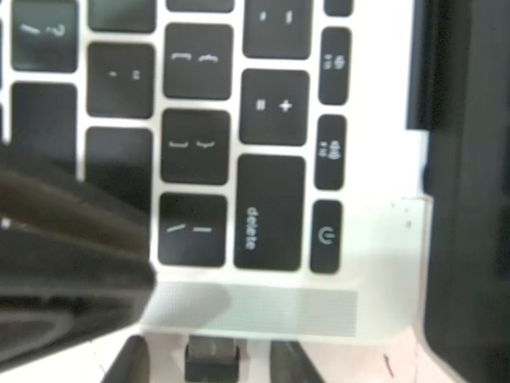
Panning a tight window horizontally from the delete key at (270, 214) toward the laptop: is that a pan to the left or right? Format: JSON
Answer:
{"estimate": "right"}
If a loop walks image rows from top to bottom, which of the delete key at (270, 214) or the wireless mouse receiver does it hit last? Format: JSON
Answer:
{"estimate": "the wireless mouse receiver"}
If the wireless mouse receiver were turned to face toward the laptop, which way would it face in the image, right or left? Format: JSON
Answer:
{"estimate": "right"}
